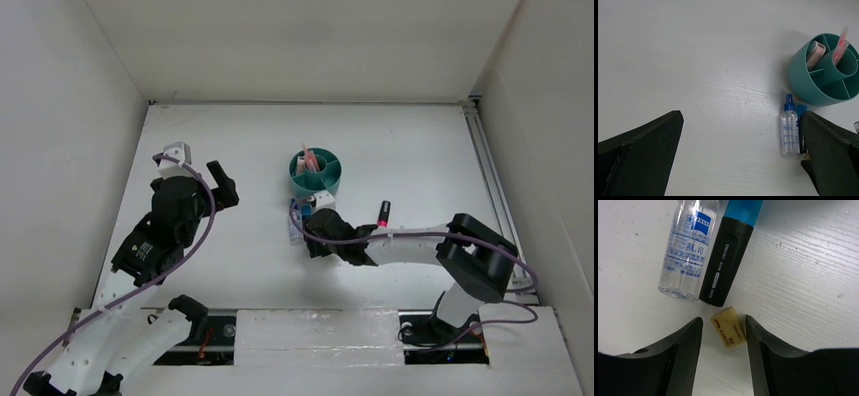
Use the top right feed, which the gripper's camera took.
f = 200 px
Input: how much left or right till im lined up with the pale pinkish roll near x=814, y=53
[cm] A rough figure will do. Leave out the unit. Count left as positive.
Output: -14
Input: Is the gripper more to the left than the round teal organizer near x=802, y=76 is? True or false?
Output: true
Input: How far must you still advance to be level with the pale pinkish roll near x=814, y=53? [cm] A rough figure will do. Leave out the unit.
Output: 23
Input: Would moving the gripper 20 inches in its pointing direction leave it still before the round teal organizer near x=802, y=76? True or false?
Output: false
